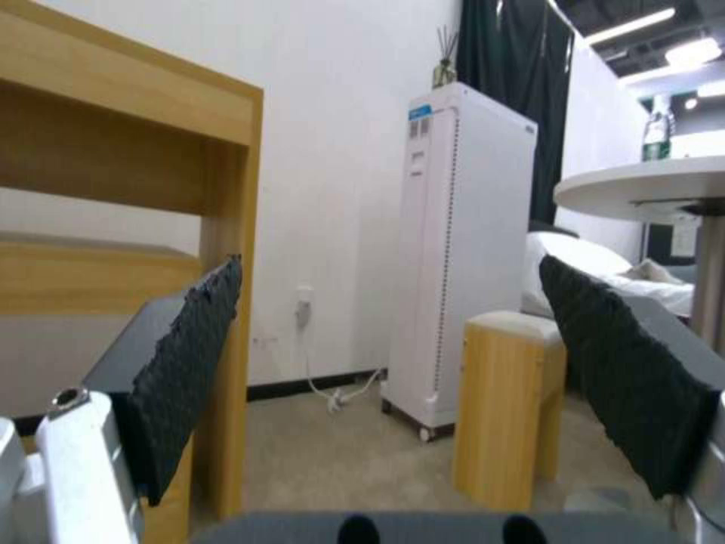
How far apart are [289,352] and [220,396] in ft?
2.63

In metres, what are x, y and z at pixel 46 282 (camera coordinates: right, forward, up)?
(-0.552, 0.626, -0.014)

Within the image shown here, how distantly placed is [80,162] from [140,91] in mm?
293

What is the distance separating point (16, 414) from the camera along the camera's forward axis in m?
1.10

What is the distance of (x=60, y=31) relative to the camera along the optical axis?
22.29 inches

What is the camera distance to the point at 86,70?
1.988 ft

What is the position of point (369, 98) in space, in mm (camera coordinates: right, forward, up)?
(19, 1849, 655)

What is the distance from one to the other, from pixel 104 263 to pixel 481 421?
0.99m

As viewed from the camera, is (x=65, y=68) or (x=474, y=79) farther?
(x=474, y=79)

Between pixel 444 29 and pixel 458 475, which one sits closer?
pixel 458 475

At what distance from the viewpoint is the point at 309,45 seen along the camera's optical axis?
1.63 metres

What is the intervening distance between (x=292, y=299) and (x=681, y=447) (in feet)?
5.41

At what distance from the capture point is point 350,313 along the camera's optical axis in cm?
186.9

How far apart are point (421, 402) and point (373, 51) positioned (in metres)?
1.30

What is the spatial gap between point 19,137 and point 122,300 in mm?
344

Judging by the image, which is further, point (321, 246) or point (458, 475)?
point (321, 246)

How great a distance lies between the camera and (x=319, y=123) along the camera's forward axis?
5.545 feet

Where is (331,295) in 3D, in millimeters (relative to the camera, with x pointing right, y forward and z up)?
(-169, 1794, -88)

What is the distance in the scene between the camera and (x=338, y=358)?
6.074 ft

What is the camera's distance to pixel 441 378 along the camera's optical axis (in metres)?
1.41

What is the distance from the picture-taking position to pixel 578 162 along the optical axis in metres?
3.29

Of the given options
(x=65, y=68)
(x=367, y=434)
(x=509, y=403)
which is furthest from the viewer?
(x=367, y=434)

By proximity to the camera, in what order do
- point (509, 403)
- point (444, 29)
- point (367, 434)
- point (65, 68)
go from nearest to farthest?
point (65, 68) → point (509, 403) → point (367, 434) → point (444, 29)
